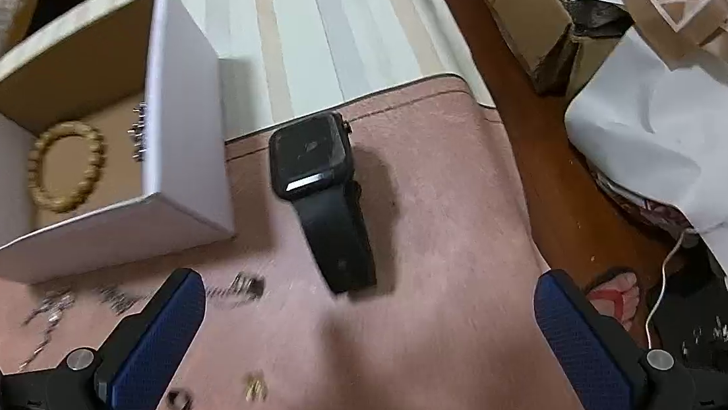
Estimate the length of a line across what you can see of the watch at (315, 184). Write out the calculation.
Physical size ~ 6.9 cm
Endpoints: (303, 118), (335, 293)
Size in pixels = sqrt((335 - 303)**2 + (293 - 118)**2) = 178 px
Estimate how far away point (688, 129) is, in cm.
41.7
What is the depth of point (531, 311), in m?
0.156
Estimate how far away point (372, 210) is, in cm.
18.3
